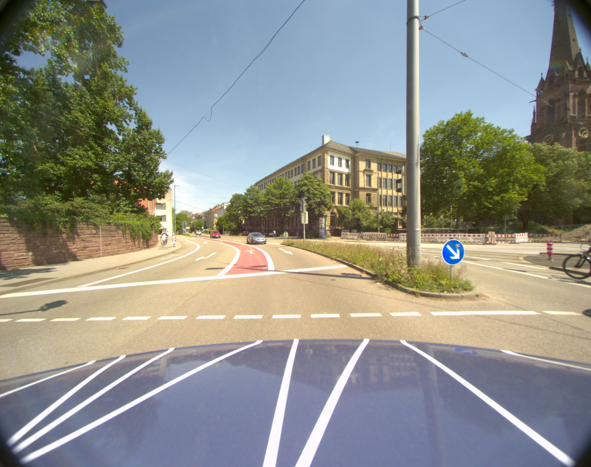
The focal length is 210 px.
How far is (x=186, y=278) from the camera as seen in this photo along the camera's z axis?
25.7 ft

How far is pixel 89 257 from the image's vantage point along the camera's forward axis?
12.8m

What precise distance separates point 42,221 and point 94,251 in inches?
132

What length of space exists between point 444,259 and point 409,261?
72cm

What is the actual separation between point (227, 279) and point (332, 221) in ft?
136

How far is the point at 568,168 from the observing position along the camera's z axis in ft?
99.1

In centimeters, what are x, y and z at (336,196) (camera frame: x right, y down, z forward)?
(912, -892, 4722)

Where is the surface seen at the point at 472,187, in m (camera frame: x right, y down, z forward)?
(26.15, -7.12, 30.82)

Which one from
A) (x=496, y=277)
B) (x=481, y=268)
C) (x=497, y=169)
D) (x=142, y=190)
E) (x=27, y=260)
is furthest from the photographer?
(x=497, y=169)

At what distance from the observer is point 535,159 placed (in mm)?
33747

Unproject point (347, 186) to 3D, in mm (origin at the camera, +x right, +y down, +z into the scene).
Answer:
(12262, -11857, 49819)

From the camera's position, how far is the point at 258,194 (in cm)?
6500

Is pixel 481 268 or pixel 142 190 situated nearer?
pixel 481 268

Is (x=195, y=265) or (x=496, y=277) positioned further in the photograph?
(x=195, y=265)

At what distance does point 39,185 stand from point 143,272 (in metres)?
6.42

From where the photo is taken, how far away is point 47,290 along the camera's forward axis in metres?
6.95

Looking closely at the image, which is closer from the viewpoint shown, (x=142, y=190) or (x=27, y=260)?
(x=27, y=260)

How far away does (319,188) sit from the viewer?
121 feet

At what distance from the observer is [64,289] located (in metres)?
7.02

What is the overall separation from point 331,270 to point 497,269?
6608 mm

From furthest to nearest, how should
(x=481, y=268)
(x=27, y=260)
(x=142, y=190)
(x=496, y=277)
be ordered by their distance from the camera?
(x=142, y=190) > (x=27, y=260) > (x=481, y=268) > (x=496, y=277)

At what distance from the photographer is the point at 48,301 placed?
569 centimetres

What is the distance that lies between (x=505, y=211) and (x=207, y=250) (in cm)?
4473
